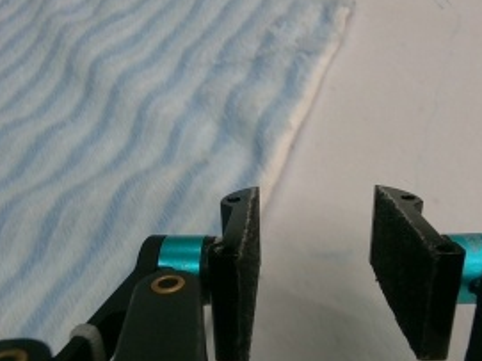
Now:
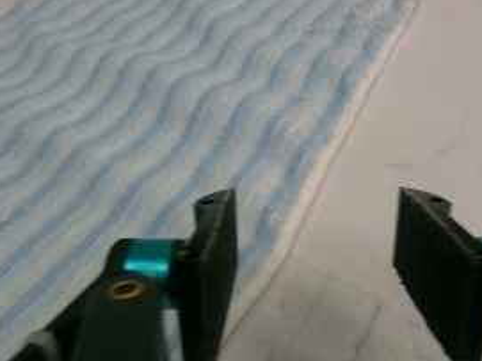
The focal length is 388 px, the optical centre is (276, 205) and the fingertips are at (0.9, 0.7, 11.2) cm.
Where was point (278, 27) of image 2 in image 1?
[179, 62]
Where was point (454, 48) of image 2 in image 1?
[399, 68]
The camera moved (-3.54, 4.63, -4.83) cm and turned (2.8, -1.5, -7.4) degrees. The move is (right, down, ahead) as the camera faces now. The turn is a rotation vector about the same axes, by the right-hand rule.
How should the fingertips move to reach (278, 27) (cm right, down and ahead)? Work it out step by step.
Same point in image 1: (179, 62)
Lens distortion: small
Without the rotation = (179, 62) rotated by (-2.8, 1.5, 7.4) degrees = (209, 74)
Disparity in x = 209 - 278 = -69 px
Pixels from centre = 209 - 276 = -67 px
Depth = (focal length * move right - pixels from centre * move ahead) / disparity = (388 * (-3.54) - (-67) * (-4.83)) / (-69) = (-1373.52 - 323.61) / (-69) = -1697.13 / (-69) = 24.6 cm
Right of the camera = (x - centre x) * depth / focal length = (278 - 276) * 24.6 / 388 = 0.1 cm
Down from the camera = (y - centre y) * depth / focal length = (27 - 205) * 24.6 / 388 = -11.3 cm
From the fingertips = (right, down, depth) - fingertips = (0.1, -11.3, 24.6) - (0.9, 0.7, 11.2) = (-0.8, -12.0, 13.4) cm
Between the fingers? no
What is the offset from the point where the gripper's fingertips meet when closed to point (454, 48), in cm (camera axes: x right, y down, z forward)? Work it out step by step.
Same point in image 1: (399, 68)
Lens distortion: small
Without the rotation = (399, 68) rotated by (-2.8, 1.5, 7.4) degrees = (424, 105)
Disparity in y = 105 - 48 = 57 px
Pixels from centre = 105 - 205 = -100 px
Depth = (focal length * move down - pixels from centre * move ahead) / disparity = (388 * 4.63 - (-100) * (-4.83)) / 57 = (1796.44 - 483) / 57 = 1313.44 / 57 = 23.0 cm
Right of the camera = (x - centre x) * depth / focal length = (454 - 276) * 23.0 / 388 = 10.6 cm
Down from the camera = (y - centre y) * depth / focal length = (48 - 205) * 23.0 / 388 = -9.3 cm
From the fingertips = (right, down, depth) - fingertips = (10.6, -9.3, 23.0) - (0.9, 0.7, 11.2) = (9.7, -10.0, 11.8) cm
Between the fingers? no
